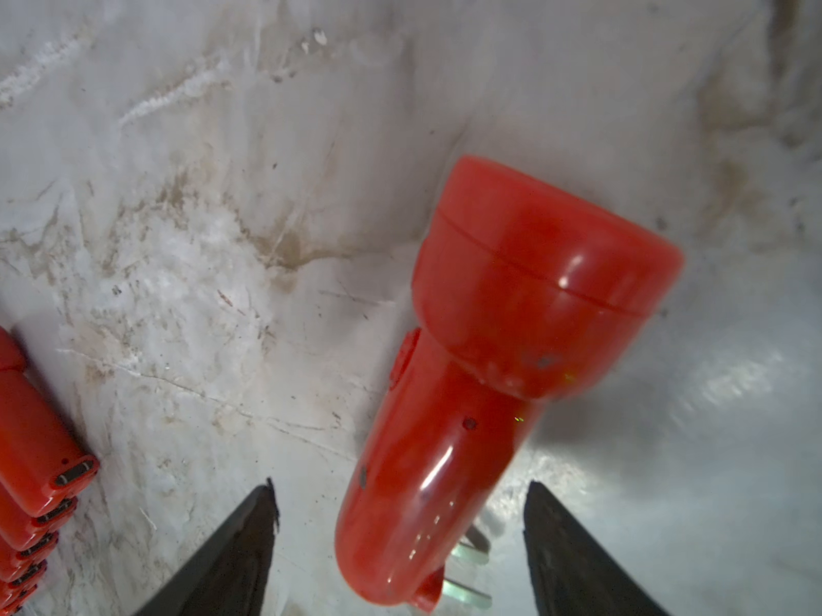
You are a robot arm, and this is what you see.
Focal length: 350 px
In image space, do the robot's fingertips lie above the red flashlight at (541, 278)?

No.

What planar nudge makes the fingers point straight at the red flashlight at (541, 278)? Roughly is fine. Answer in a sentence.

You point straight at the red flashlight at (541, 278) after moving 21 mm to the right and 68 mm up.

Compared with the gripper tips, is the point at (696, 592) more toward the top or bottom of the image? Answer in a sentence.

The point at (696, 592) is closer to the bottom edge than the gripper tips.

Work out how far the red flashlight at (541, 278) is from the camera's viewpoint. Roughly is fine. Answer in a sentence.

The z-distance from the camera to the red flashlight at (541, 278) is 53 mm.

